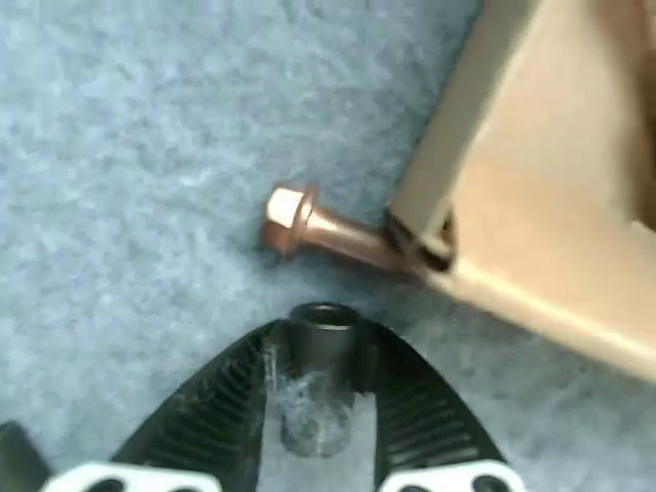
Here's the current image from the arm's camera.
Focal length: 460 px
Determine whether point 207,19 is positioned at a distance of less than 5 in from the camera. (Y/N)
Y.
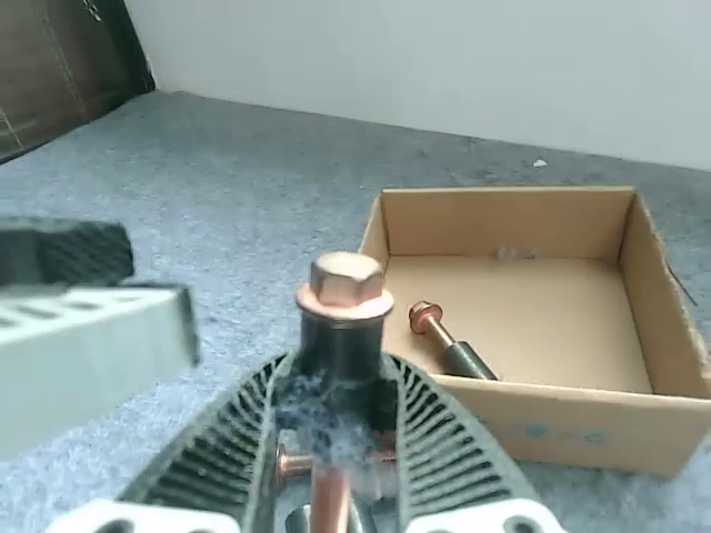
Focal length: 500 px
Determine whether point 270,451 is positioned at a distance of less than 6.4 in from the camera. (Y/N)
Y.
